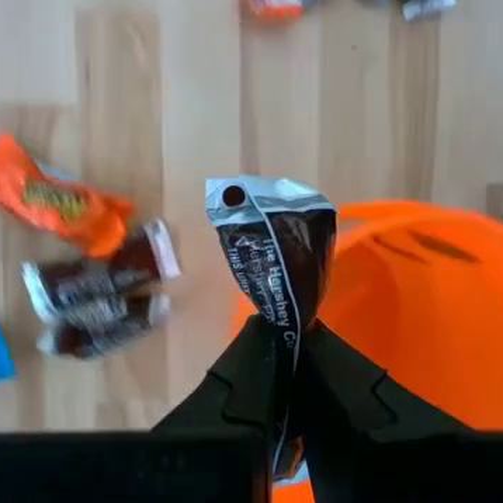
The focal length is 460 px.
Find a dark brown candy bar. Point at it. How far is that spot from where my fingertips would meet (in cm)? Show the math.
Where the fingertips would meet: pixel (285, 337), depth: about 11.0 cm
Dark brown candy bar: pixel (65, 283), depth: about 24.2 cm
Ahead = object depth - fingertip depth = 24.2 - 11.0 = 13.2 cm
Right of the fingertips: about -10.5 cm
Down from the fingertips: about -0.5 cm
Straight-line distance = sqrt(ahead^2 + right^2 + down^2) = sqrt(13.2^2 + (-10.5)^2 + (-0.5)^2) = 16.9 cm
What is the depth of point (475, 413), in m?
0.225
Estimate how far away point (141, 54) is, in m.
0.243
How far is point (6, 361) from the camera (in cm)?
23.5
